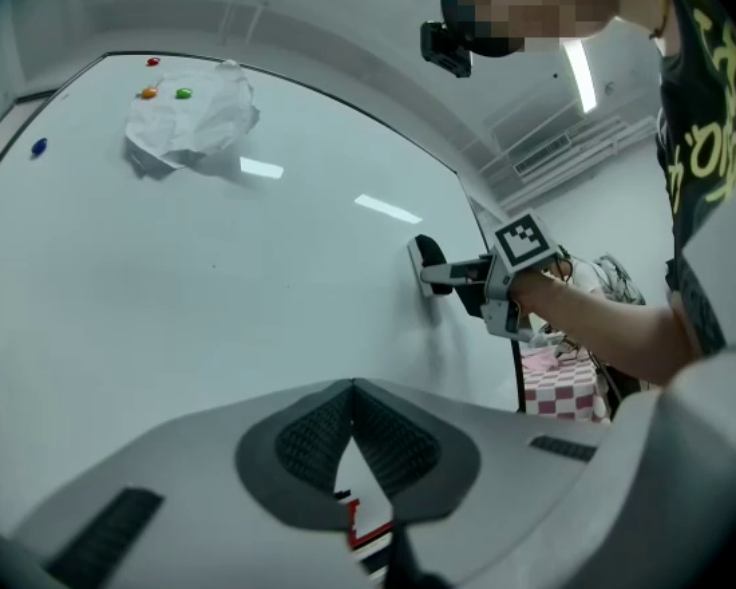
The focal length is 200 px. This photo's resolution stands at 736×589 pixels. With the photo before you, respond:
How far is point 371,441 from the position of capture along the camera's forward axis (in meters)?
0.090

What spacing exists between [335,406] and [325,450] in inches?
0.85

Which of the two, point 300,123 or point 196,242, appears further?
point 300,123

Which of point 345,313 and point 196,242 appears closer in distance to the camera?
point 196,242

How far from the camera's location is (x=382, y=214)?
1.094 ft

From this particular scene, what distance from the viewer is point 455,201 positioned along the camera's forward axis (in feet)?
1.882

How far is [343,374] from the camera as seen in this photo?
0.713 ft

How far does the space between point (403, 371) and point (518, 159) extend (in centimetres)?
419.4

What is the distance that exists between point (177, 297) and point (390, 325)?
0.810 feet

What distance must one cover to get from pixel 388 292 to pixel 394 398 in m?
0.209

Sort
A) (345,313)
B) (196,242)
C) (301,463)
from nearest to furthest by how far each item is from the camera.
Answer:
(301,463) < (196,242) < (345,313)

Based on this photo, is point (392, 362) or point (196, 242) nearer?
point (196, 242)

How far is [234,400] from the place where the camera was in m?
0.148

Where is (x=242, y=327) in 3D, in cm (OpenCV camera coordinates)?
(-11.7, 3.2, 16.9)

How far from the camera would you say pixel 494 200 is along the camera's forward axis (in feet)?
9.412

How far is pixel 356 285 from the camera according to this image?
0.260 metres

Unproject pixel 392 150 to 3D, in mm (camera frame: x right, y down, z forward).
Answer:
(68, -360, 439)

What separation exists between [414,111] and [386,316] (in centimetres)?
302.6

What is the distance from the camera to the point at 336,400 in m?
0.091

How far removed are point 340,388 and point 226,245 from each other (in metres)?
0.182

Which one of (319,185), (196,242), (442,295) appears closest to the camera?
(196,242)

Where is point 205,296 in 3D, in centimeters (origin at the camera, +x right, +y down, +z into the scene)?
(-15.0, 0.4, 15.4)

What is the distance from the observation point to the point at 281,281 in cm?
20.3
